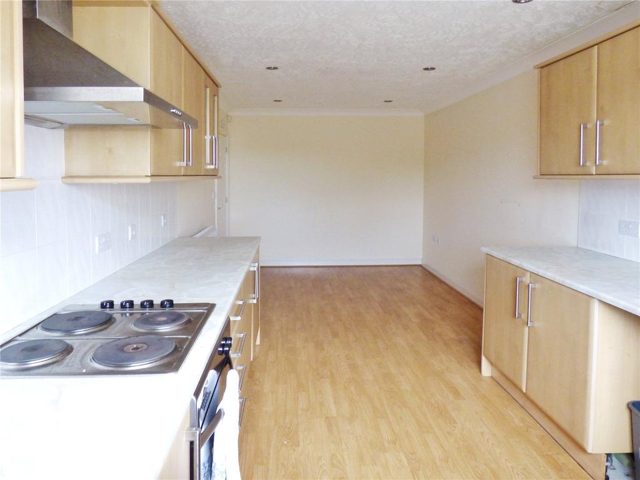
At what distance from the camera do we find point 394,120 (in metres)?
7.80

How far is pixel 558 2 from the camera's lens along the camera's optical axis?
9.61 ft

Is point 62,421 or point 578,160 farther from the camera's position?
point 578,160

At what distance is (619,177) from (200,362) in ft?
7.15

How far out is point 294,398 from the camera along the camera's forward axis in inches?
126

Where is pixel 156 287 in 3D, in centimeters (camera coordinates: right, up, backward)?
(-74, -21, -233)

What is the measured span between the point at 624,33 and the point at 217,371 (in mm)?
2387

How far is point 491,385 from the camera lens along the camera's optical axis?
3.39 metres

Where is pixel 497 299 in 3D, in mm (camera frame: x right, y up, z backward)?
(1118, -375, -3225)

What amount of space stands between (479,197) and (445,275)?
60.9 inches

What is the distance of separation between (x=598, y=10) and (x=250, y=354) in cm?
297

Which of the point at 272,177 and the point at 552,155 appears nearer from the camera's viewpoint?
the point at 552,155

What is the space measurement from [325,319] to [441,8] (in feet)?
9.79

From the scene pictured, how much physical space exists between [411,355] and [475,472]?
1.60 m

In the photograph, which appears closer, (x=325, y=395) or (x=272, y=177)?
(x=325, y=395)

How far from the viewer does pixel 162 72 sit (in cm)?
231

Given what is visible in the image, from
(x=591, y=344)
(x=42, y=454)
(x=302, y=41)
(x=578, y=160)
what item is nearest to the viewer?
(x=42, y=454)

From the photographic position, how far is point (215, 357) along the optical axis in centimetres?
165

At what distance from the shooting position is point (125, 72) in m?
2.12

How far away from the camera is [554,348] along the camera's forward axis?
2.54 metres

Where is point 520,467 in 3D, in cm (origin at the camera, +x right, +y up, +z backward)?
(95, -107, -242)

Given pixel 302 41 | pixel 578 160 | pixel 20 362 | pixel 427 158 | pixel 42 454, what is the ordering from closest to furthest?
pixel 42 454 < pixel 20 362 < pixel 578 160 < pixel 302 41 < pixel 427 158

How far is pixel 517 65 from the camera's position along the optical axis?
4508mm
